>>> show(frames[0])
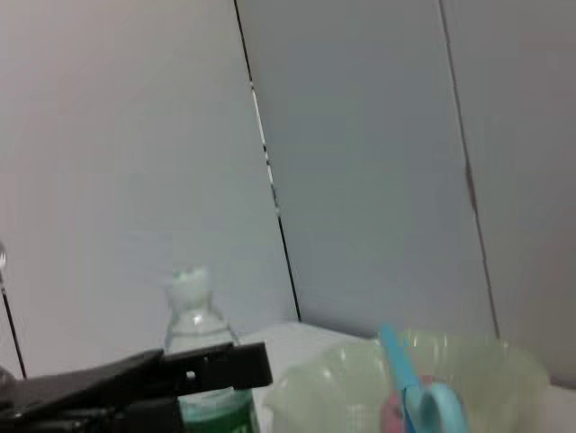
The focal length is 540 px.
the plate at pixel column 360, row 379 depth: 20.2 inches
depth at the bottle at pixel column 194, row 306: 15.0 inches
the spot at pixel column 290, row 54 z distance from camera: 29.8 inches
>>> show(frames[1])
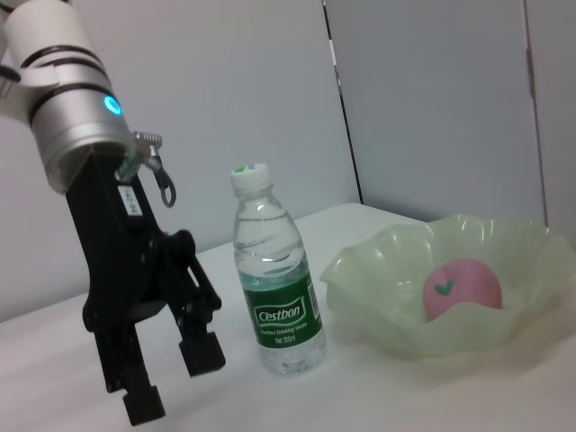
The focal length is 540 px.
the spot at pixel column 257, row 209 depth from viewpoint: 17.2 inches
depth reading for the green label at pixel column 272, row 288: 17.3 inches
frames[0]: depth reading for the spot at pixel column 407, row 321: 26.3 inches
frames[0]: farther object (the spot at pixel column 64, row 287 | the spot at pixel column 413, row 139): The spot at pixel column 64, row 287
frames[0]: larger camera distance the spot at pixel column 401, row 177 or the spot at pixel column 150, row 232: The spot at pixel column 150, row 232
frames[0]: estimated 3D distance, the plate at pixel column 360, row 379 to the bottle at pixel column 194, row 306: 8.2 inches
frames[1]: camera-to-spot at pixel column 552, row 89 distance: 20.4 inches
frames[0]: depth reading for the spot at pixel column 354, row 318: 30.1 inches
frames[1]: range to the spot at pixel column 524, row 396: 14.8 inches
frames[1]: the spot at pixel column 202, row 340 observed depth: 12.8 inches
